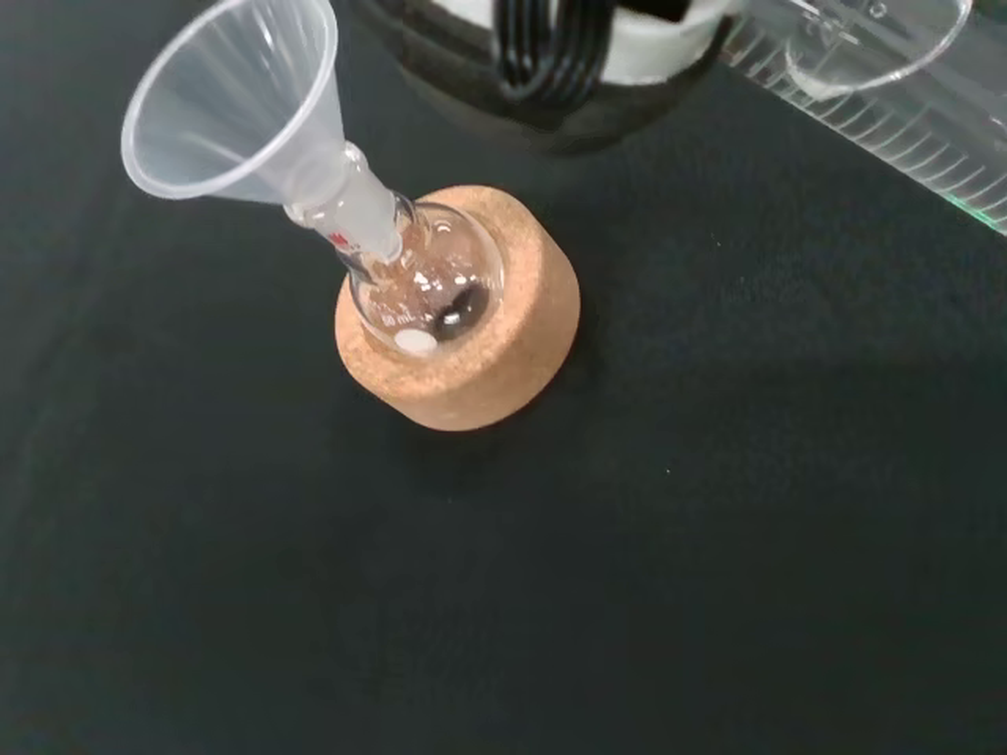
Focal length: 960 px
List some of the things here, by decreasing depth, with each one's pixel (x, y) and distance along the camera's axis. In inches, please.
1. glass round-bottom flask: [446, 279], 11.7 in
2. clear plastic funnel: [243, 103], 10.3 in

